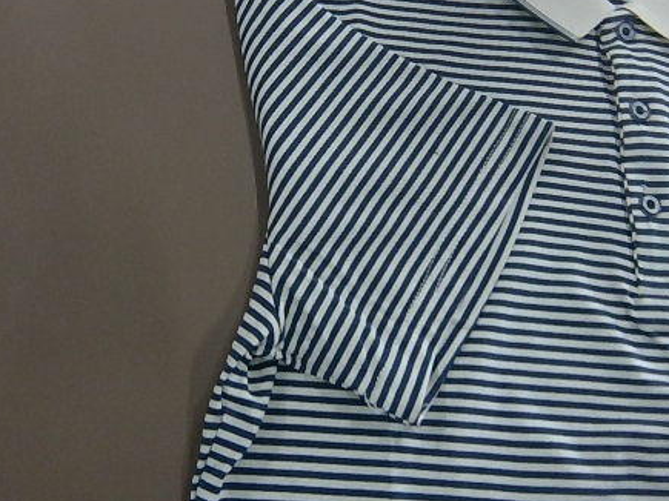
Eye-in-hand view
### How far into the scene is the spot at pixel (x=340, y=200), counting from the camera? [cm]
33.6 cm

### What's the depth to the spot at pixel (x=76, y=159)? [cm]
32.5 cm

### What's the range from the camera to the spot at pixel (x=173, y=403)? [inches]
12.0 in

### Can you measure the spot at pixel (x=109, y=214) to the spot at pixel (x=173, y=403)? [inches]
3.5 in

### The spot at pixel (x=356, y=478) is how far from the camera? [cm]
30.6 cm

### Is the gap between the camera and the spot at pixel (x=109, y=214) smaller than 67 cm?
yes

